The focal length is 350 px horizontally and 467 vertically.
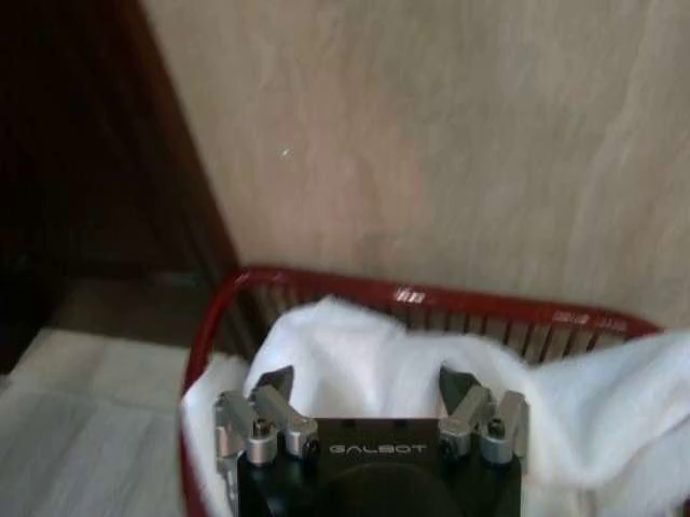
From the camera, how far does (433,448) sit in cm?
12.9

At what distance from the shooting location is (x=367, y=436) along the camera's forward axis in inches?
5.39

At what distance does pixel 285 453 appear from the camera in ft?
0.422

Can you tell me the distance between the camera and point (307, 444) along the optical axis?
0.126 metres
